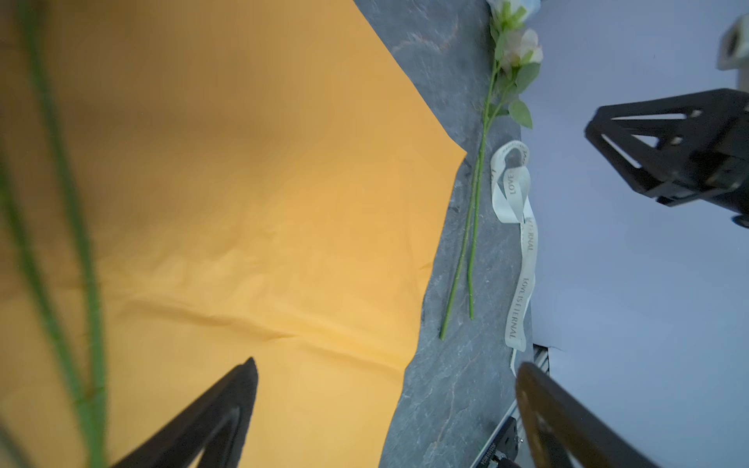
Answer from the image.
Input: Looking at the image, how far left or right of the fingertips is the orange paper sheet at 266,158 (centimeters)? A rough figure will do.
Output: left: 8 centimeters
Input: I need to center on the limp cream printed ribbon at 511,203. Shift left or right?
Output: right
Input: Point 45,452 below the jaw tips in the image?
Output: yes
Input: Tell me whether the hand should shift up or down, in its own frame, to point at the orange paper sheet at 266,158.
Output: up
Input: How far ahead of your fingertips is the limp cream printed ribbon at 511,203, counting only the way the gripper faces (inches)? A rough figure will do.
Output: 14 inches
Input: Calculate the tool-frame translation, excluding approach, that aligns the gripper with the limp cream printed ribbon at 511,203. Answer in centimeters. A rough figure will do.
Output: right: 23 centimeters; down: 8 centimeters
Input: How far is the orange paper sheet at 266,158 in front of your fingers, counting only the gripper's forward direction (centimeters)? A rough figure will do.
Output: 13 centimeters
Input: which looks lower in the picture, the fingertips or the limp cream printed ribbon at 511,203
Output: the fingertips
